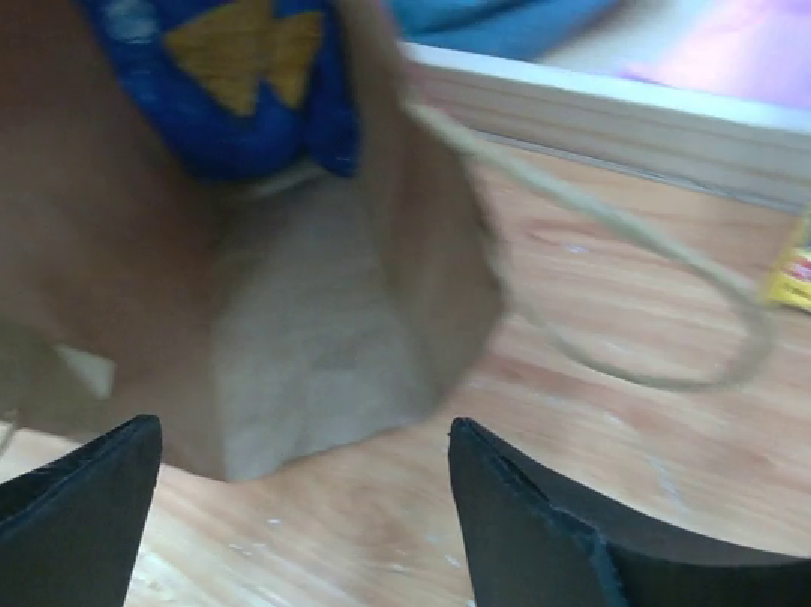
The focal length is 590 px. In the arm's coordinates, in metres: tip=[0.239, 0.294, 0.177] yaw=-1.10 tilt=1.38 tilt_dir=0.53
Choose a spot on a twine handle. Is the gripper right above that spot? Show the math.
Twine handle: pixel (631, 300)
Where the gripper would land: (403, 552)
Offset right in the image ≈ 0.135 m
Offset up in the image ≈ 0.126 m
Image right, in the arm's axes = (cos(yaw), sin(yaw)) = (cos(-1.10), sin(-1.10)) = (0.454, -0.891)
Image up, in the arm's axes = (-sin(yaw), cos(yaw)) = (0.891, 0.454)
Move = offset right × image right + offset up × image up = 0.135 × (0.454, -0.891) + 0.126 × (0.891, 0.454) = (0.174, -0.063) m
Goal = tip + move = (0.239, 0.294) + (0.174, -0.063) = (0.413, 0.231) m
Length of the move = √(0.174² + (-0.063)²) = 0.185 m
Lined up (within 0.02 m)? 0.185 ≥ 0.02, so no
